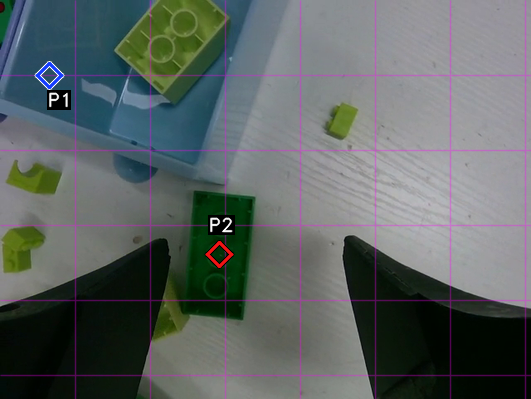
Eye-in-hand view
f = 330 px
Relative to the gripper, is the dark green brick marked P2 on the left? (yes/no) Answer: yes
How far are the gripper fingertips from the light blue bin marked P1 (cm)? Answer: The light blue bin marked P1 sits 10.7 cm from the gripper's fingertips.
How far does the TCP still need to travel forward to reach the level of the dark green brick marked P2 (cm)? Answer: The approach depth from the fingertips to the dark green brick marked P2 is about 0.8 cm.
